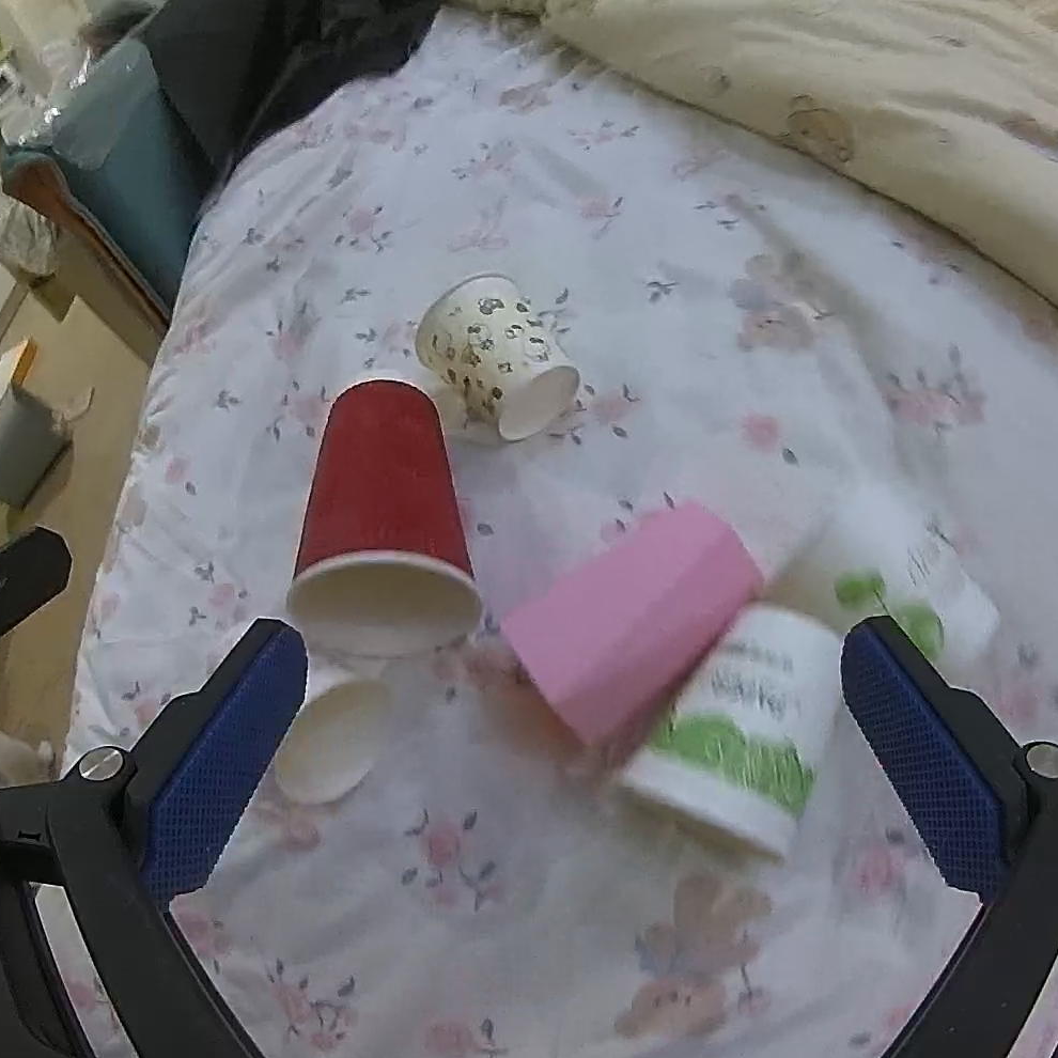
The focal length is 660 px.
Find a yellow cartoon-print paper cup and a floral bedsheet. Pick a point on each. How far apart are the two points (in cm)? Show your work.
Yellow cartoon-print paper cup: pixel (483, 337), depth ~ 33.0 cm
Floral bedsheet: pixel (478, 934), depth ~ 22.2 cm
Gap across the image ~ 26.4 cm
Depth gap = 33.0 - 22.2 = 10.8 cm
Straight-line distance = sqrt(gap across the image**2 + depth gap**2) = sqrt(26.4**2 + 10.8**2) = 28.5 cm
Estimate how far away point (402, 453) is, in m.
0.295
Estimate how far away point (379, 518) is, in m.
0.259
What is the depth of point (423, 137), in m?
0.537
